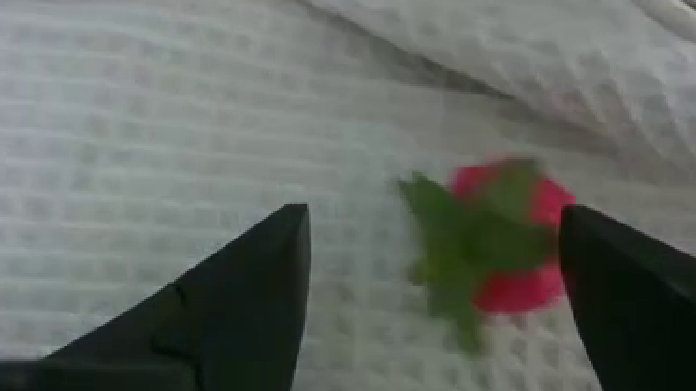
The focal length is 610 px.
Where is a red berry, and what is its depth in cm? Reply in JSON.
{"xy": [506, 251], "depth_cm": 12.6}
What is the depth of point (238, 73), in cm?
15.1
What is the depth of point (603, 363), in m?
0.091
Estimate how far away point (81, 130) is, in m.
0.139
